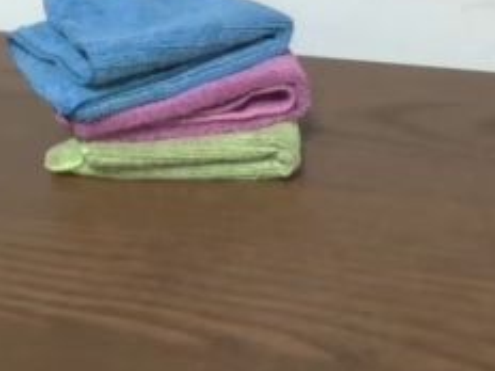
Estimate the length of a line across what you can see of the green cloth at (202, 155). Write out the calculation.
Physical size ~ 15.4 cm
Endpoints: (50, 168), (299, 148)
Size in pixels = sqrt((299 - 50)**2 + (168 - 148)**2) = 250 px
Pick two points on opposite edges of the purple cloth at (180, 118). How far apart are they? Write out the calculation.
Physical size ~ 12.8 cm
Endpoints: (111, 140), (307, 81)
Size in pixels = sqrt((307 - 111)**2 + (140 - 81)**2) = 205 px
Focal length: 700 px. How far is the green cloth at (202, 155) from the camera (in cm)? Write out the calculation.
Distance from the camera = focal length * physical size / size in pixels = 700 * 15.4 / 250 = 43.1 cm
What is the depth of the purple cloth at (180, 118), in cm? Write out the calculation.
Distance from the camera = focal length * physical size / size in pixels = 700 * 12.8 / 205 = 43.7 cm
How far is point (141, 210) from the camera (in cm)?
41.0
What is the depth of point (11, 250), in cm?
37.5
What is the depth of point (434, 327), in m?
0.339
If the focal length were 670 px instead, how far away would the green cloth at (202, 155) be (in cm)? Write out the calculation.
Distance from the camera = focal length * physical size / size in pixels = 670 * 15.4 / 250 = 41.3 cm
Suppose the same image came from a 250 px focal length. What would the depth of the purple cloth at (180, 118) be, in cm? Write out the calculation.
Distance from the camera = focal length * physical size / size in pixels = 250 * 12.8 / 205 = 15.6 cm
